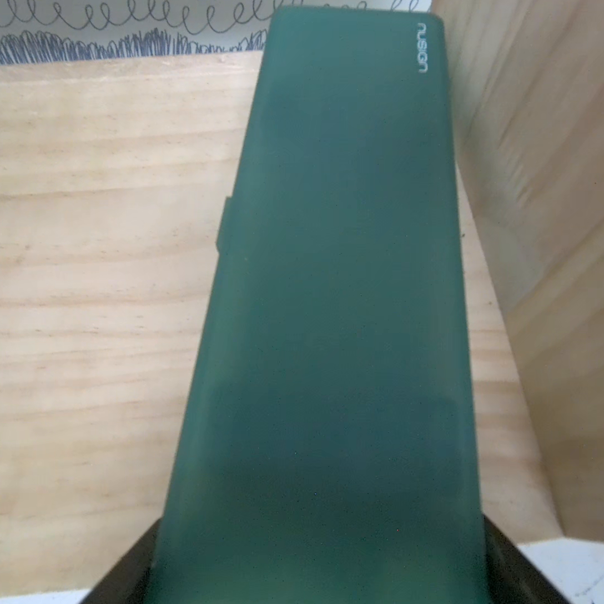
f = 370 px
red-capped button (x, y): No red-capped button in this image
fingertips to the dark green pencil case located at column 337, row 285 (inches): 2.3
